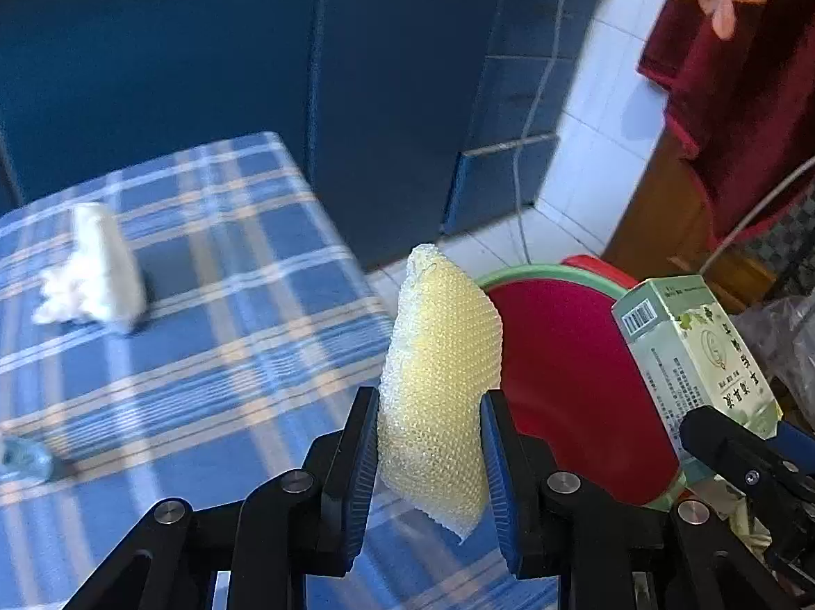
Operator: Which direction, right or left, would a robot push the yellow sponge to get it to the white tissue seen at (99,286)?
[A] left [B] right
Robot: [A]
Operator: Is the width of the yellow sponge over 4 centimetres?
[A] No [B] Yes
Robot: [A]
